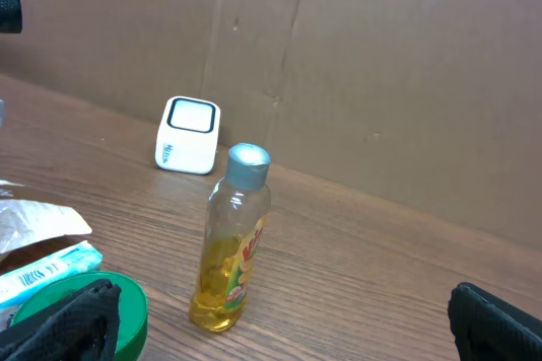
Question: The green-lidded jar at (x=134, y=305) is on the left or the right of the end effector?
a: left
b: right
Answer: a

Question: How far ahead, along the approach direction, is the bottle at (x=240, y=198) from the gripper fingers?
a: 2 inches
b: 5 inches
c: 3 inches
Answer: b

Question: The green-lidded jar at (x=134, y=305) — how far ahead of the fingertips along the approach axis?
a: 3 inches
b: 5 inches
c: 9 inches
Answer: a

